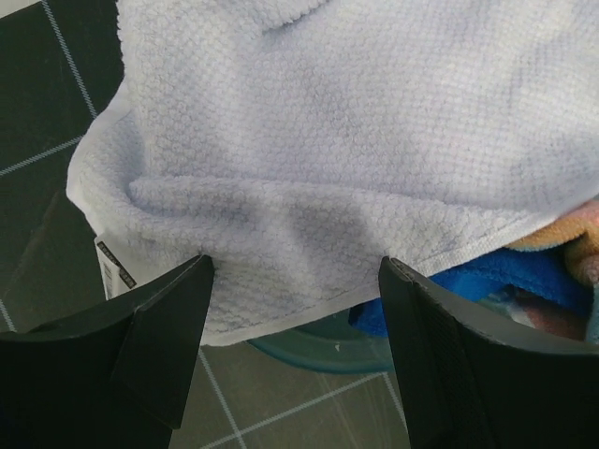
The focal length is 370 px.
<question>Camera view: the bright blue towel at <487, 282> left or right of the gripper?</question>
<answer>right</answer>
